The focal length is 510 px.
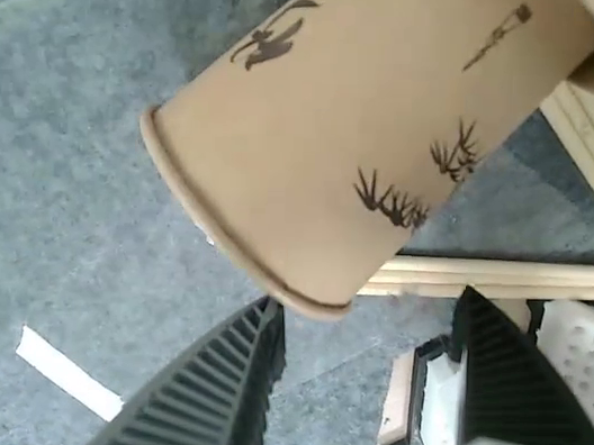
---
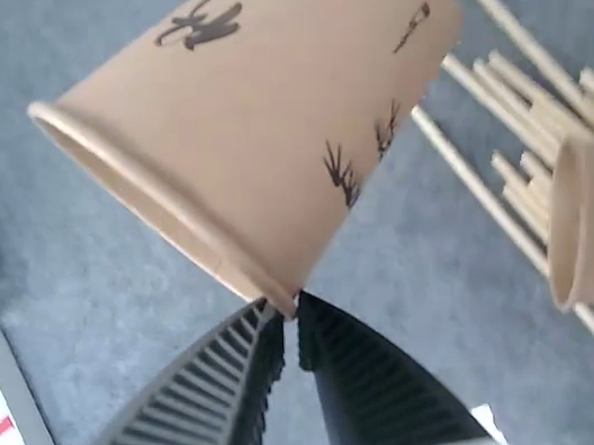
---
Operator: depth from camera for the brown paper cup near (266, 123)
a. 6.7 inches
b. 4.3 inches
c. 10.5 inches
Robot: b
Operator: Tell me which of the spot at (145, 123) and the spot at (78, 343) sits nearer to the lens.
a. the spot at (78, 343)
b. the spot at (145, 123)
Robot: b
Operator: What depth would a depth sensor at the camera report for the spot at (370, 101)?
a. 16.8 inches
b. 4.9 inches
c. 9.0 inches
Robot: b
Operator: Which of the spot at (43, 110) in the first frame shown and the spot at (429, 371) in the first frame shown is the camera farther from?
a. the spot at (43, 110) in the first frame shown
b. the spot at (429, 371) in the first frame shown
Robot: b
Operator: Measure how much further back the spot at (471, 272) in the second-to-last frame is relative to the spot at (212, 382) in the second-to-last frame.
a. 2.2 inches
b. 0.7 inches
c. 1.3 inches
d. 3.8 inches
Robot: d
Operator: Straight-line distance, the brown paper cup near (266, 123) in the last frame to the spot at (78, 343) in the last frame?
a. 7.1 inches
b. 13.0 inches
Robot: b
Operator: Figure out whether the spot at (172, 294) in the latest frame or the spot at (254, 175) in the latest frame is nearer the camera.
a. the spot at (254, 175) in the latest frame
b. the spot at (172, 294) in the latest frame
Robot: a
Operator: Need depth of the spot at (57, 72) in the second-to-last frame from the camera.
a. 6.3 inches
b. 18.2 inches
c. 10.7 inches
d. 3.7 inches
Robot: a
